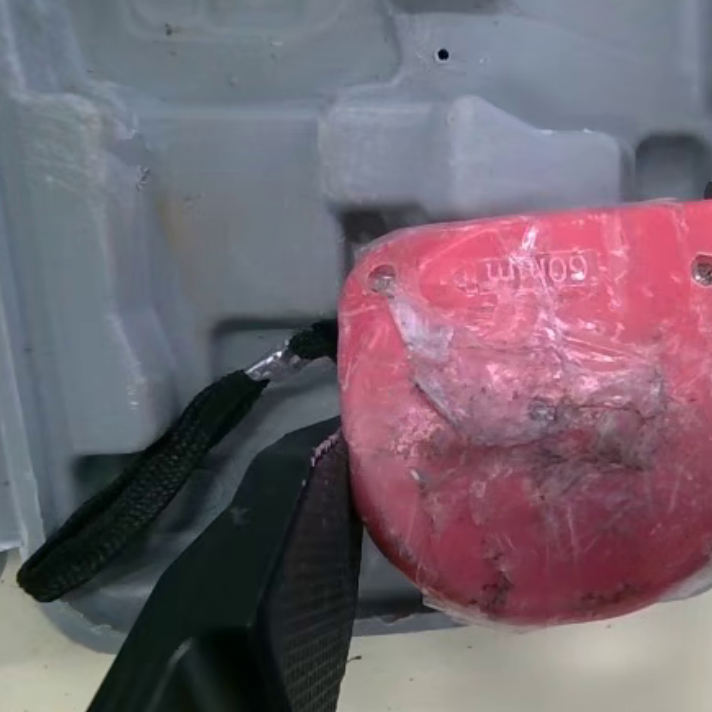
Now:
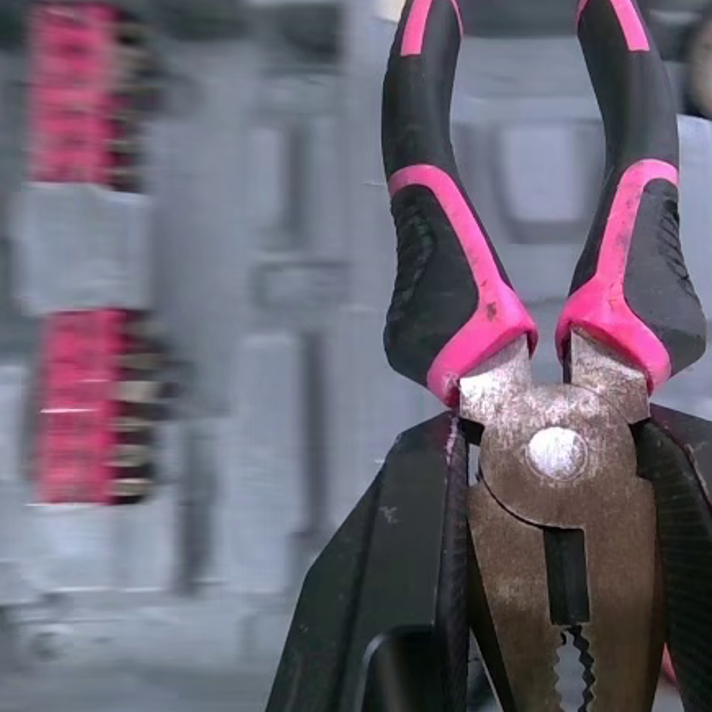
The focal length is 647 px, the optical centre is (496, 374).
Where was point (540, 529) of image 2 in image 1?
moved
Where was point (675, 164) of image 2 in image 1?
out of view
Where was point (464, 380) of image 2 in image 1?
moved
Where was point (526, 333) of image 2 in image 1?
moved
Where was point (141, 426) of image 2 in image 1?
out of view
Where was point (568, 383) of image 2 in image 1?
moved
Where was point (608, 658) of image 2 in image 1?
moved
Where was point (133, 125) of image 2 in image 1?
out of view
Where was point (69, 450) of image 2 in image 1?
out of view
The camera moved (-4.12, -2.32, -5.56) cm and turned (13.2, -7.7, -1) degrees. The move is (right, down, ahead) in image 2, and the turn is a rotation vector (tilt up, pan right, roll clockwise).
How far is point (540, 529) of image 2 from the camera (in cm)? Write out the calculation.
In image 1: it moved, so can't triangulate
Estimated depth: about 8.0 cm
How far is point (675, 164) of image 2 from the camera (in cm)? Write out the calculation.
In image 1: out of view, so can't triangulate
Estimated depth: about 10.3 cm
